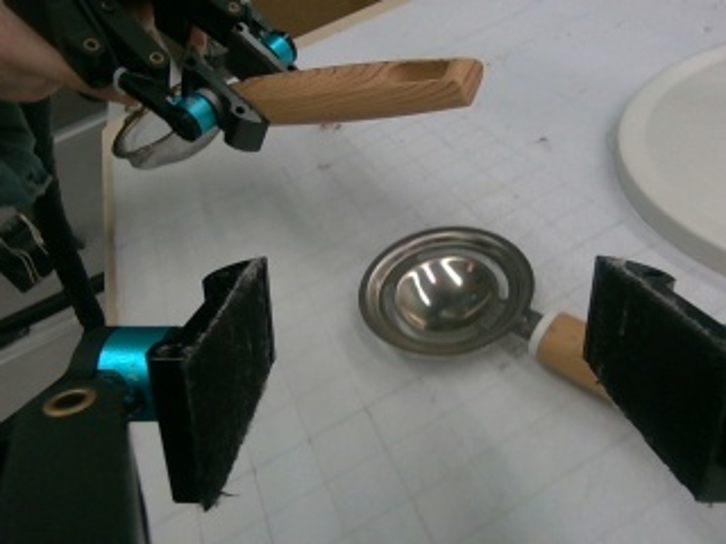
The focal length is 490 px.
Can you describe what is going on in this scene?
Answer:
A gripper with two dark jaws is open over a pale work surface, where a metal kitchen utensil with a handle is lying. Another gripper at the upper left is holding a second utensil by its wooden handle. Part of a pale plate-like object shows at the right edge.
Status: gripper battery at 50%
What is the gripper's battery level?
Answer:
50%
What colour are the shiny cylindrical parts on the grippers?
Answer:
They are bright blue.
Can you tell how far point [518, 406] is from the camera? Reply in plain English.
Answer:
As far as I can tell, point [518, 406] is 17.5 cm from the camera.
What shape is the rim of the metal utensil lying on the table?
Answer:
Round
